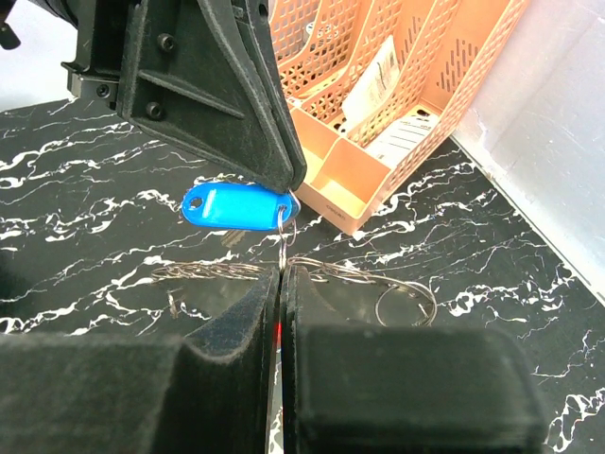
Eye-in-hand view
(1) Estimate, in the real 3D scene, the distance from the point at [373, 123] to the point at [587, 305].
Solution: 0.382 meters
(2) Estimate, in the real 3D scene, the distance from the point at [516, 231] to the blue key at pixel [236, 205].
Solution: 0.513 meters
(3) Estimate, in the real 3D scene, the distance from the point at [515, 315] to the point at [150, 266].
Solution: 0.465 meters
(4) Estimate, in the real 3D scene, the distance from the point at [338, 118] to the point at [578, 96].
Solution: 0.332 meters
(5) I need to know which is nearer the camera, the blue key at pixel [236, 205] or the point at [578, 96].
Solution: the blue key at pixel [236, 205]
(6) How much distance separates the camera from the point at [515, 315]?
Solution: 0.469 meters
